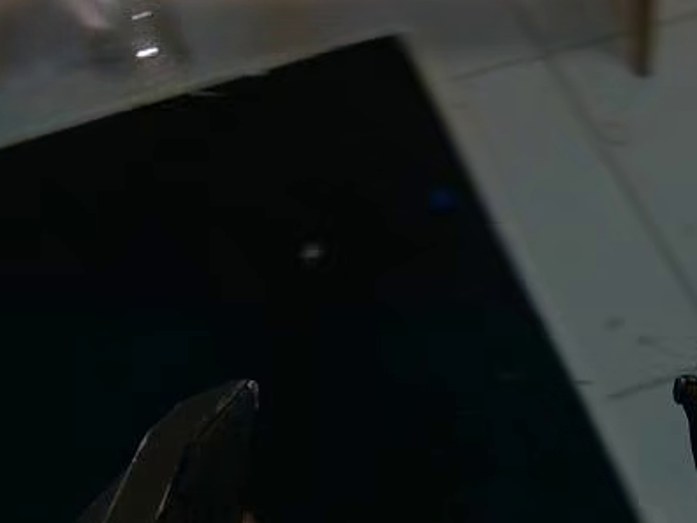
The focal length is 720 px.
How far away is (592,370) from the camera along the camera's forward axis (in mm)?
781

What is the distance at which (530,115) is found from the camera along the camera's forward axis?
0.97m

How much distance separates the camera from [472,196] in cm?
92.1

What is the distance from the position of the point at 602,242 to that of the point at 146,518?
84.5cm

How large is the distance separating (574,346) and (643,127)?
32.2cm

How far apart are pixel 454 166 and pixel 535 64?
21.5cm

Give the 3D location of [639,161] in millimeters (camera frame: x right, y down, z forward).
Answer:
(370, -127, 891)

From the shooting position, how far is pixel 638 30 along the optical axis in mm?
962

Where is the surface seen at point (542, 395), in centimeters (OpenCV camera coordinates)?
(21.4, 14.8, 77.0)

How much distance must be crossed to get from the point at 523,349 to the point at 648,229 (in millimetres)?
224

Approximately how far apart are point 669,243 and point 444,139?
32.5 centimetres

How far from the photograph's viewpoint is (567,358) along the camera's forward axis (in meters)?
0.79

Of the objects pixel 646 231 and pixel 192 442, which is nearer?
pixel 192 442

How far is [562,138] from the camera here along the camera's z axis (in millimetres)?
941

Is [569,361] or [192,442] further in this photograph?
[569,361]

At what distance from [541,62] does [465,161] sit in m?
0.21

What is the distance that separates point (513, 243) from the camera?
2.869 feet

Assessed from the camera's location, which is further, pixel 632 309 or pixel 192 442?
pixel 632 309

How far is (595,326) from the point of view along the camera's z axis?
2.646 ft

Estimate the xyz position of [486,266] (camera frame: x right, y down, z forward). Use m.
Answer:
(0.169, 0.007, 0.864)

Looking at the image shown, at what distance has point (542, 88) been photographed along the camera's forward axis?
3.274 feet
